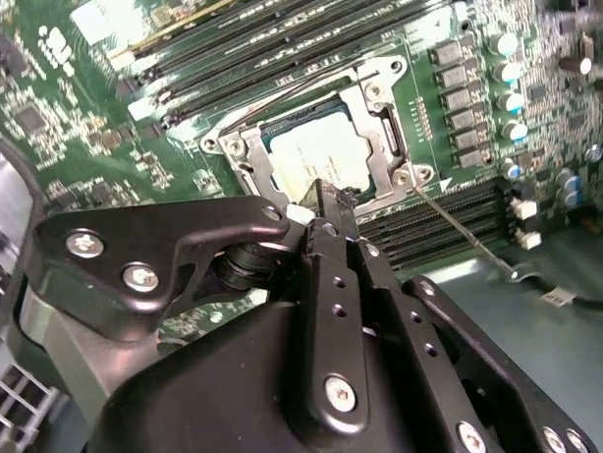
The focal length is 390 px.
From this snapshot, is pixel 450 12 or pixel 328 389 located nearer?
pixel 328 389

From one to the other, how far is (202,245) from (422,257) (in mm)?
165

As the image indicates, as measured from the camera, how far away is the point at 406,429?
7.1 cm

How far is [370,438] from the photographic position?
6.6 cm

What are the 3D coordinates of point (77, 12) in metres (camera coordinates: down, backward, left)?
(-0.090, -0.161, 0.095)

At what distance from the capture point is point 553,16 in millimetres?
164

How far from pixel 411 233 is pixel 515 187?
5.6 cm

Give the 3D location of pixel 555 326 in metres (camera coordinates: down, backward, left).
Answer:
(0.046, -0.179, -0.118)

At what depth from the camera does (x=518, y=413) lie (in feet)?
0.276

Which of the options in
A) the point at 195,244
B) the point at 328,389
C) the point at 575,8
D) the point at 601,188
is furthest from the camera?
the point at 601,188

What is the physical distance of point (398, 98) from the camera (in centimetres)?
18.1

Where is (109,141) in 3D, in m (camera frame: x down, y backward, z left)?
(-0.041, -0.188, 0.094)

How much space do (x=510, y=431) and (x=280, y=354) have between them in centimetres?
5.4

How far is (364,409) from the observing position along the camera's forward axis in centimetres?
6.3

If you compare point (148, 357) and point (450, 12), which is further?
point (450, 12)

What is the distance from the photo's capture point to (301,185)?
0.636 ft

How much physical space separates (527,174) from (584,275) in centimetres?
5.7

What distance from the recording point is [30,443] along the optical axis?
229 mm

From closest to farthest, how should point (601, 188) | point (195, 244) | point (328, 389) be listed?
point (328, 389)
point (195, 244)
point (601, 188)

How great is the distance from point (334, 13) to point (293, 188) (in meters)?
0.080

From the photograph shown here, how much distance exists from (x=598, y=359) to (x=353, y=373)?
0.149 m

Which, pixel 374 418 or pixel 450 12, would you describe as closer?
pixel 374 418

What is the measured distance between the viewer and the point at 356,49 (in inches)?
6.65
